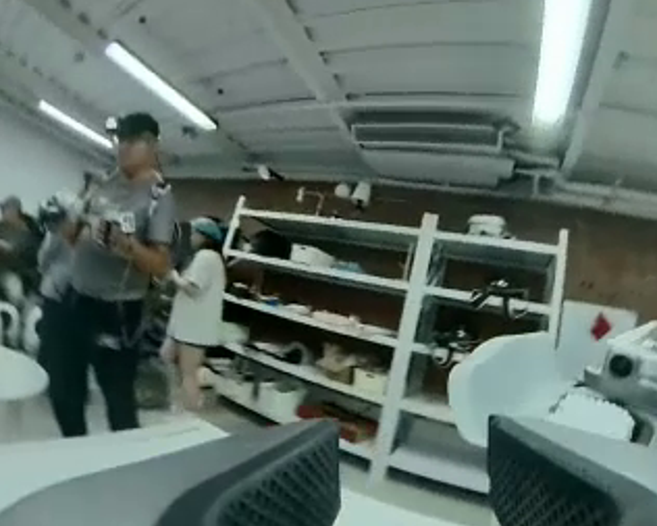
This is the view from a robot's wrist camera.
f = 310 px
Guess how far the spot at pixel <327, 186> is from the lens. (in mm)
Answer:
3822mm
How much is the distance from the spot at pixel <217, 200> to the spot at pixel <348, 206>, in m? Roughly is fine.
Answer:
2.51m
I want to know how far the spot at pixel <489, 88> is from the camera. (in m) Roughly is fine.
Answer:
2.00m
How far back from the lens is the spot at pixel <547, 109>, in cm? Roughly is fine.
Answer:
146cm
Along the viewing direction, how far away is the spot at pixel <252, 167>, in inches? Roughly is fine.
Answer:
176in
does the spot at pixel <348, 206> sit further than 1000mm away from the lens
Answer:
yes
